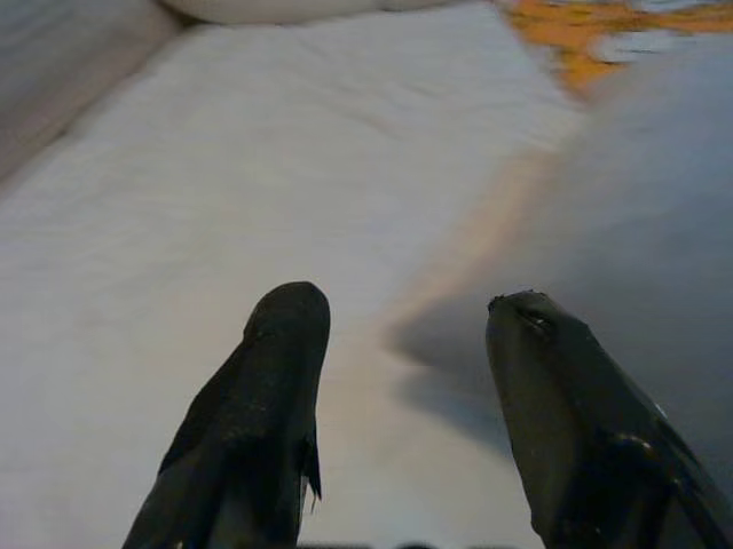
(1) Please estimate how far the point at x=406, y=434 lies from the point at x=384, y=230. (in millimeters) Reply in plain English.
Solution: The actual distance between the point at x=406, y=434 and the point at x=384, y=230 is close to 205 mm.
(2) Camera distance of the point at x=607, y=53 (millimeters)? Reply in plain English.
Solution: Looking through the camera, the point at x=607, y=53 is about 699 mm away.
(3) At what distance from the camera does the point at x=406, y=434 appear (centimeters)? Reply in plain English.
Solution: From the viewpoint of this photo, the point at x=406, y=434 is 29.2 cm away.
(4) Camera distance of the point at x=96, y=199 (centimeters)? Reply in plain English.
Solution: The estimated depth of the point at x=96, y=199 from the camera is 52.0 cm.
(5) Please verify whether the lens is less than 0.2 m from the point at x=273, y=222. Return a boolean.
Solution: False
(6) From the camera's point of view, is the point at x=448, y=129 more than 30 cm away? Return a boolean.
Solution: True
